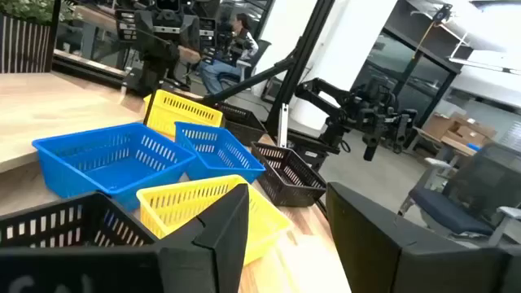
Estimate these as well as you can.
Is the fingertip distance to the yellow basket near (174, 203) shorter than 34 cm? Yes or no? Yes
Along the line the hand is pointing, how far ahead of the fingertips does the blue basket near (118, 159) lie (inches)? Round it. About 11 in along the axis.
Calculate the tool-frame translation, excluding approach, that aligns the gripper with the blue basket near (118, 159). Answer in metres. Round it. Move 0.23 m to the left and 0.09 m down.
